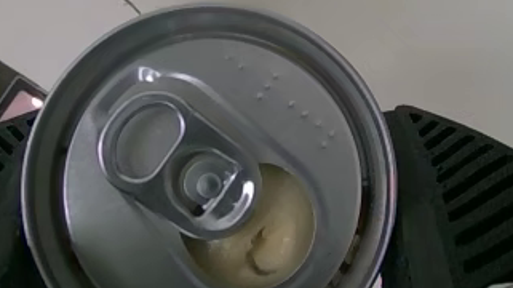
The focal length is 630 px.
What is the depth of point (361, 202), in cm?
9.4
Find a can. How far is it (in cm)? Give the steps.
Position in the image: (208, 181)
Edge pixels: (23, 192), (395, 192)
Apparent size = 395 − 23 = 372 px
True size ≈ 5.4 cm
Depth = focal length × true size / apparent size = 630 × 5.4 / 372 = 9.1 cm
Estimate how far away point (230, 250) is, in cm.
9.2
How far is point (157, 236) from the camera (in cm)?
9.1
